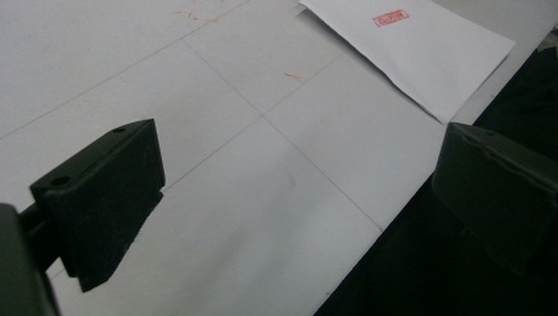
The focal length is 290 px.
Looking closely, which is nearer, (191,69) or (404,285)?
(404,285)

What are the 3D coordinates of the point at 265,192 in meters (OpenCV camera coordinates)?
(-0.009, 0.021, 0.176)

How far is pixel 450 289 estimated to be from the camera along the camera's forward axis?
0.165 metres

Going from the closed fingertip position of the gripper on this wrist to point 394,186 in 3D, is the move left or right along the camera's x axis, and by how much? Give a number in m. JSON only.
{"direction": "right", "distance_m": 0.070}

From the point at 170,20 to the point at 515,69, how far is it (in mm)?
288

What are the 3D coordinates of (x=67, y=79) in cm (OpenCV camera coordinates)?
(-14.6, -5.4, 19.5)

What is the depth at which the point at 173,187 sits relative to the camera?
0.561 ft

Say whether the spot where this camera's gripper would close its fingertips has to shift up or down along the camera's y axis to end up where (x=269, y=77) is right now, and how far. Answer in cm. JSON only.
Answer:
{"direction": "up", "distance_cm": 5.6}

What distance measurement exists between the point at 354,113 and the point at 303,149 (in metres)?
0.049

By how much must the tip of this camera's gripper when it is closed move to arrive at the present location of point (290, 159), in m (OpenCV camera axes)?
(0.002, 0.006, 0.079)

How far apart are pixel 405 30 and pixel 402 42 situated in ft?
0.052

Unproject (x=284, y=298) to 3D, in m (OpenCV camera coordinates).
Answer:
(0.003, 0.075, 0.153)

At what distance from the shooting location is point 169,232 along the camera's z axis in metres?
0.161

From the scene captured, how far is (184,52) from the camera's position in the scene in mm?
214

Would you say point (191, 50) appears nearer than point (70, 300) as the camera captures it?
No

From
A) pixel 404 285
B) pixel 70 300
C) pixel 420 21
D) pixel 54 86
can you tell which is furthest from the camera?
pixel 420 21

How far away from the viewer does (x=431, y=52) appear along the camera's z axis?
0.234 m

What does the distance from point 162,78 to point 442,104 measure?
0.208m

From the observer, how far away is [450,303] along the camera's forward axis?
6.35 inches

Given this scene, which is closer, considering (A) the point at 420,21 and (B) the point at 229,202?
(B) the point at 229,202

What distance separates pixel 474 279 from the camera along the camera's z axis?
0.171 meters

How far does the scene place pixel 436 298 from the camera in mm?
162

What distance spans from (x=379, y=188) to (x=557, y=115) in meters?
0.209

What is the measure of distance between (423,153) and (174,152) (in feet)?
0.548

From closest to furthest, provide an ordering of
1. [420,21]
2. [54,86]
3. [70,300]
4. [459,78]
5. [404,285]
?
[70,300] → [404,285] → [54,86] → [459,78] → [420,21]

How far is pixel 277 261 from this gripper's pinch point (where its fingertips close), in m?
0.081

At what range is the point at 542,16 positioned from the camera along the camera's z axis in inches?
10.58
